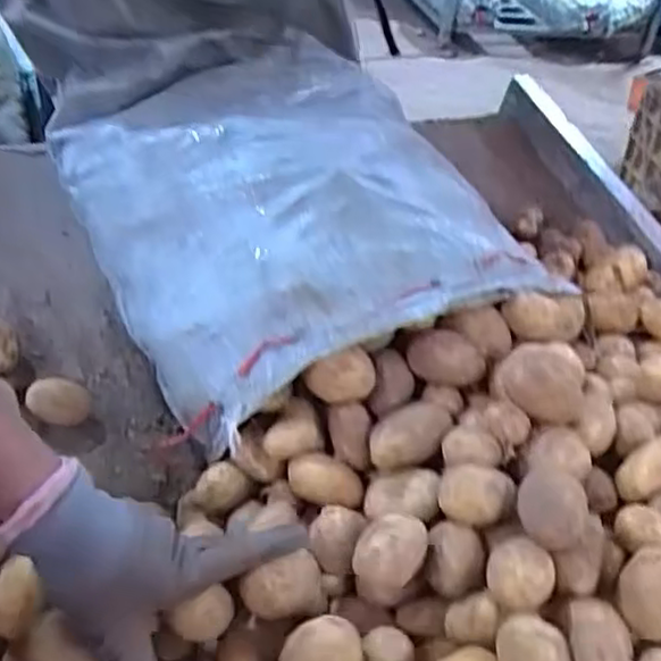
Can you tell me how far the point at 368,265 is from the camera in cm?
58.8

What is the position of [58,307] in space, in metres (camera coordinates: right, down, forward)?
(-0.246, -0.021, 0.724)

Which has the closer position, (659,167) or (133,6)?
(133,6)

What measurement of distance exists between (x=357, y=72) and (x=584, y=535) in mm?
517

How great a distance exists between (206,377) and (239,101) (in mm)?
279

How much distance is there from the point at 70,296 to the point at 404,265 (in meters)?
0.32

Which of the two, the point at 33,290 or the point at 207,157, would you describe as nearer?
the point at 207,157

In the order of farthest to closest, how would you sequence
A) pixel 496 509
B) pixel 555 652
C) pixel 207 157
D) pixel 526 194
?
pixel 526 194
pixel 207 157
pixel 496 509
pixel 555 652

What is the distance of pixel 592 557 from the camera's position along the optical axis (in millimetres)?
485

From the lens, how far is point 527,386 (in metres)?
0.54

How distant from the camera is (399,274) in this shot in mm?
580

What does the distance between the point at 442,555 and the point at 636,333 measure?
0.37m

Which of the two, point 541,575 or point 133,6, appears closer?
point 541,575

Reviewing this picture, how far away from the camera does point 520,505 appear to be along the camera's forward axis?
1.661 ft

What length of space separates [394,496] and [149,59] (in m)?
0.46

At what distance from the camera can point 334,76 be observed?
77.3cm

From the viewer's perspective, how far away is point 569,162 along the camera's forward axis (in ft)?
3.08

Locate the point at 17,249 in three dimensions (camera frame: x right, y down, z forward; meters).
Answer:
(-0.299, -0.078, 0.765)

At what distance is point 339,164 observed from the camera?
2.056 feet

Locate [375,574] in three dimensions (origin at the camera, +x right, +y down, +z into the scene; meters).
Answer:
(0.027, 0.145, 0.472)

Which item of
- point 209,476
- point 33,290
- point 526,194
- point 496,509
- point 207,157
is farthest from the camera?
point 526,194

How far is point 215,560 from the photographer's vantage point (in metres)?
0.47

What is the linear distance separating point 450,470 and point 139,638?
21.4cm
